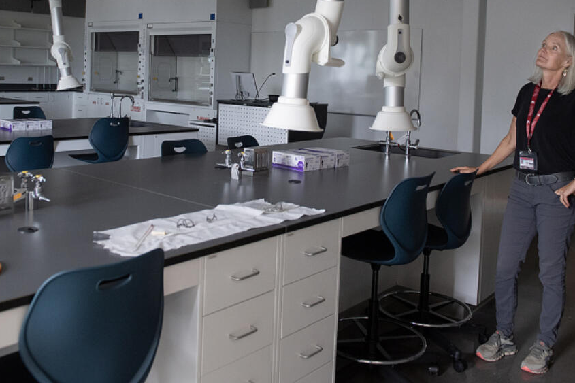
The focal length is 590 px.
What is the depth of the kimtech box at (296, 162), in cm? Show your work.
Edges: (271, 157), (320, 164)
Physical span ≈ 27.2 cm
Apparent span = √((320 − 271)² + (164 − 157)²) = 49 px
Distance from the camera = focal length × physical span / apparent span = 590 × 27.2 / 49 = 327.5 cm
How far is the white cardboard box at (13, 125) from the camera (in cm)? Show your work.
Edges: (0, 125), (30, 125)
Physical span ≈ 24.6 cm
Apparent span = 30 − 0 = 30 px
Distance from the camera = focal length × physical span / apparent span = 590 × 24.6 / 30 = 483.8 cm
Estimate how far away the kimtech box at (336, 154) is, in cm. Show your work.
Edges: (305, 148), (348, 165)
Physical span ≈ 26.7 cm
Apparent span = √((348 − 305)² + (165 − 148)²) = 46 px
Distance from the camera = focal length × physical span / apparent span = 590 × 26.7 / 46 = 342.5 cm
